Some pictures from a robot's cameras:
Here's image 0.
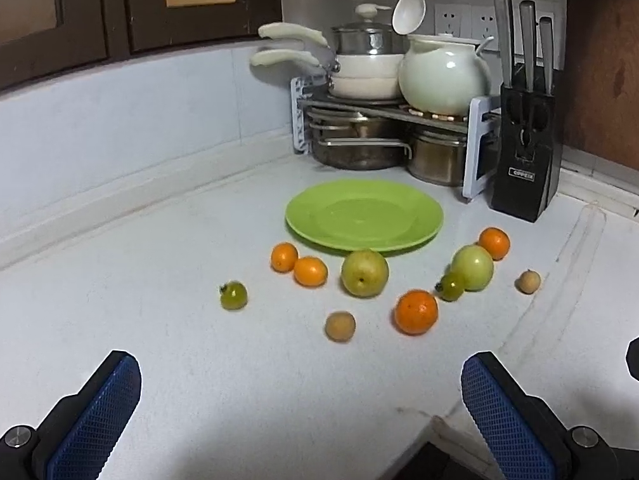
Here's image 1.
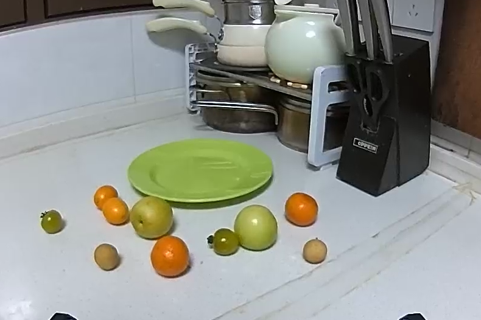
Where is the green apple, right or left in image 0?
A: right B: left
A
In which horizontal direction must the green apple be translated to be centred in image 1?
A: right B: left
A
